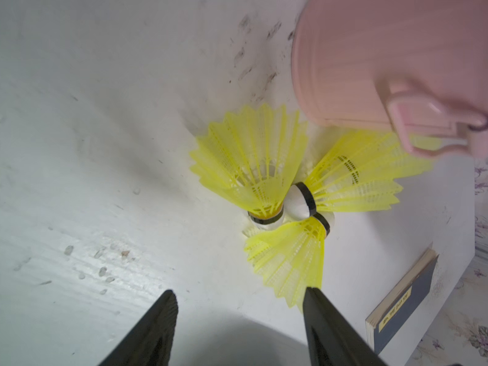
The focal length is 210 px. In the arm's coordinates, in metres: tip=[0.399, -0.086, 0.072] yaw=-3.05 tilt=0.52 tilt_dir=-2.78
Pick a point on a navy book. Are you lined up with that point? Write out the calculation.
Navy book: at (405, 303)
Spot straight below the gripper: (201, 231)
Gap right in the image ≈ 0.359 m
Gap up in the image ≈ -0.244 m
Image right, in the arm's axes = (cos(yaw), sin(yaw)) = (cos(-3.05), sin(-3.05)) = (-0.996, -0.091)
Image up, in the arm's axes = (-sin(yaw), cos(yaw)) = (0.091, -0.996)
Move = gap right × image right + gap up × image up = 0.359 × (-0.996, -0.091) + (-0.244) × (0.091, -0.996) = (-0.380, 0.210) m
Goal = tip + move = (0.399, -0.086) + (-0.380, 0.210) = (0.019, 0.124) m
Length of the move = √((-0.380)² + 0.210²) = 0.434 m
Lined up (within 0.02 m)? 0.434 ≥ 0.02, so no
